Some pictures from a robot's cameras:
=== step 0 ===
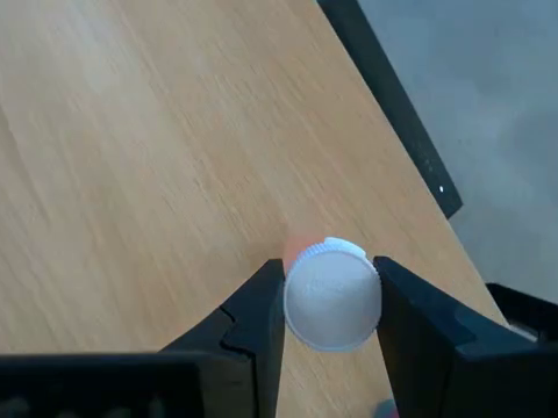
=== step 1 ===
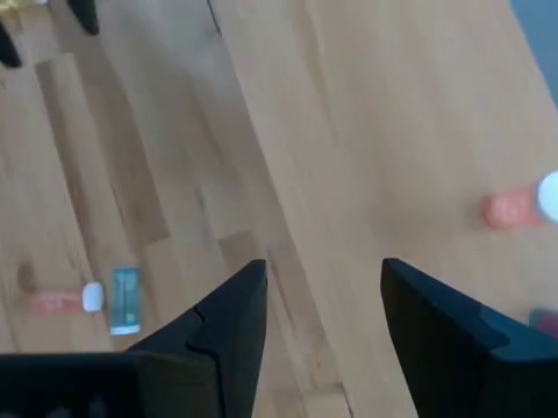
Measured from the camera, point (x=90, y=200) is 0.400 m away.
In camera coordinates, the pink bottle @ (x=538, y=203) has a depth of 0.179 m.
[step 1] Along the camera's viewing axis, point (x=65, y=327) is 0.385 m out.
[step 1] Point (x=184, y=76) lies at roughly 0.412 m from the camera.
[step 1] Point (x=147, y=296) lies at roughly 0.385 m from the camera.
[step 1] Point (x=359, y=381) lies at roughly 0.227 m from the camera.
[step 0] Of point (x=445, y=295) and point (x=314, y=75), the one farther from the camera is point (x=314, y=75).
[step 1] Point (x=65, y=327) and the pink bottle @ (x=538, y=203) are 0.418 m apart.
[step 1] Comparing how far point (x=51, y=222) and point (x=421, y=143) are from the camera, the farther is point (x=51, y=222).
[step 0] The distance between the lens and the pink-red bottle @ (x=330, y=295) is 0.092 m.
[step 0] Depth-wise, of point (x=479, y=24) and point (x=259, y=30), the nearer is point (x=259, y=30).
